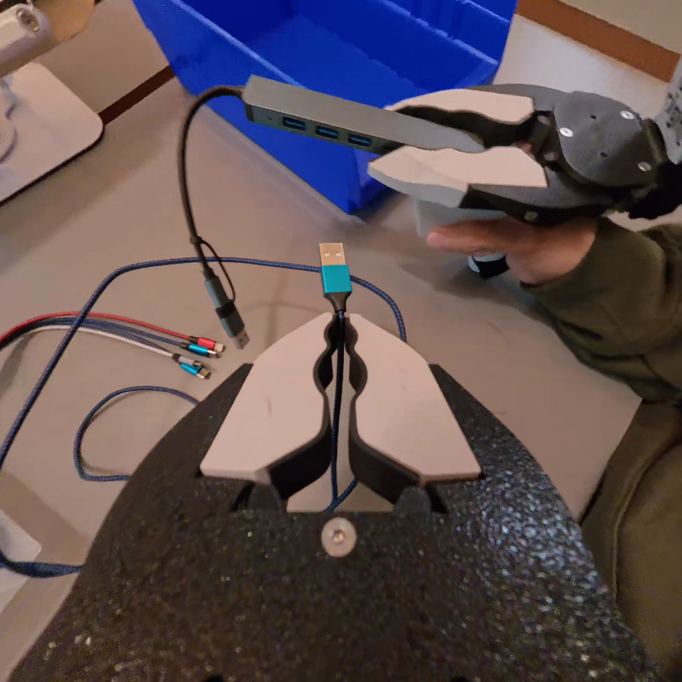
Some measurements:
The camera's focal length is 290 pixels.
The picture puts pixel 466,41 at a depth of 10.9 inches.
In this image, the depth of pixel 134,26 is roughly 14.2 inches.
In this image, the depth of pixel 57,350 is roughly 9.2 inches.
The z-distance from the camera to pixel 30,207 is 11.2 inches.
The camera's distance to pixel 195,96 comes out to 12.8 inches.
